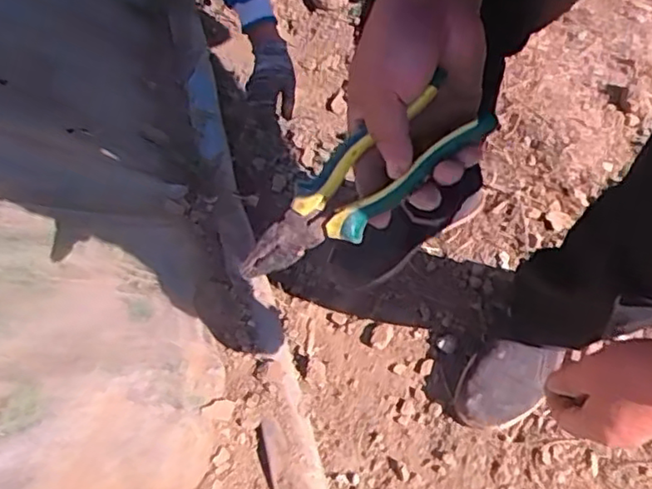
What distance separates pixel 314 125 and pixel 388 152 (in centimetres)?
74.5

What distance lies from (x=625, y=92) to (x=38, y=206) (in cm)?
96.6

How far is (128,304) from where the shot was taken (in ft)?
2.735

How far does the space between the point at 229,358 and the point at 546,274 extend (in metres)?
0.416

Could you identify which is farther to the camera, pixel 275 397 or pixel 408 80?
pixel 275 397

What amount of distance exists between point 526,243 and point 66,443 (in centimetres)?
67.1

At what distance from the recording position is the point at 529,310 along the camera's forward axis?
0.719 metres

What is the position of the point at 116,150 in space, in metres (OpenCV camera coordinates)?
(-0.335, -0.151, 1.007)

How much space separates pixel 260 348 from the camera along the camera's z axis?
86.2 centimetres

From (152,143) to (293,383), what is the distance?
49.3cm

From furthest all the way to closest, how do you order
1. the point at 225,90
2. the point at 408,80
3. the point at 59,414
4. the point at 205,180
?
the point at 225,90 → the point at 205,180 → the point at 59,414 → the point at 408,80

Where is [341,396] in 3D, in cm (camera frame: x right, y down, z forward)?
(2.1, 20.6, 85.5)

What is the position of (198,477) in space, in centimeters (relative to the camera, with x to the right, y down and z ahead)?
(-15.1, 27.5, 74.2)

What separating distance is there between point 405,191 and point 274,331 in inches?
19.76

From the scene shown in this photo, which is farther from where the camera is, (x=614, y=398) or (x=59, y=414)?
(x=59, y=414)

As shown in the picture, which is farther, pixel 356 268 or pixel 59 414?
pixel 356 268

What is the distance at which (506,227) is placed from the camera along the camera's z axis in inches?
37.78

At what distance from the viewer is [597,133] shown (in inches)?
41.22

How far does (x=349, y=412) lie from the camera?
84.2 cm

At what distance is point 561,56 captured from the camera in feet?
3.866

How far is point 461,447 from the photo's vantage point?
0.793 metres

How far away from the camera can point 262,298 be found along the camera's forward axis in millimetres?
901

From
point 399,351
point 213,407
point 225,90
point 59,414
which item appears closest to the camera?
point 59,414
